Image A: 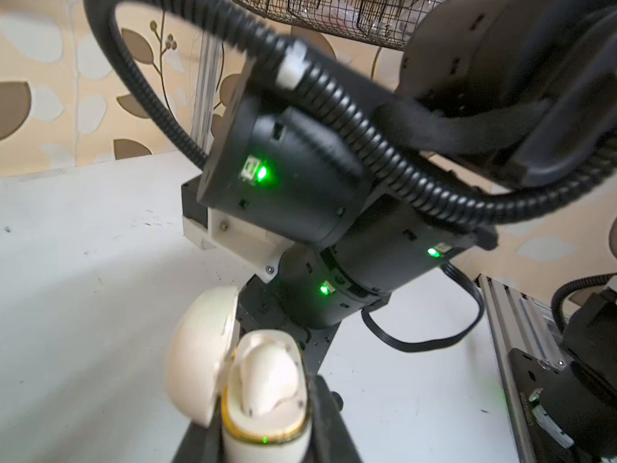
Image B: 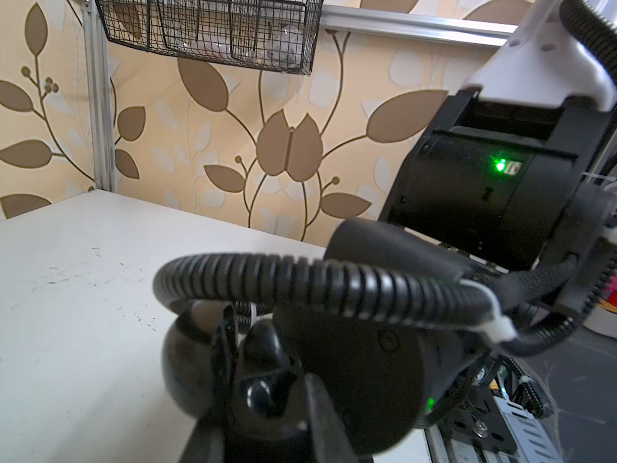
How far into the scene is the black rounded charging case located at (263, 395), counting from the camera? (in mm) About 80mm from the camera.
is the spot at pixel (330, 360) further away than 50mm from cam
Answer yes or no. yes
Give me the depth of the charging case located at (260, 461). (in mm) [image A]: About 61mm from the camera.
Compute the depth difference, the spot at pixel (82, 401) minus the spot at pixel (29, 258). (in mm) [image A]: My estimate is -83mm.
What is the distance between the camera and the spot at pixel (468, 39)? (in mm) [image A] 122mm, roughly.
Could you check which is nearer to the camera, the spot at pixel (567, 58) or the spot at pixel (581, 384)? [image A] The nearer one is the spot at pixel (567, 58).
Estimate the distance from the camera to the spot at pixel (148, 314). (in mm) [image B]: It's roughly 356mm from the lens.
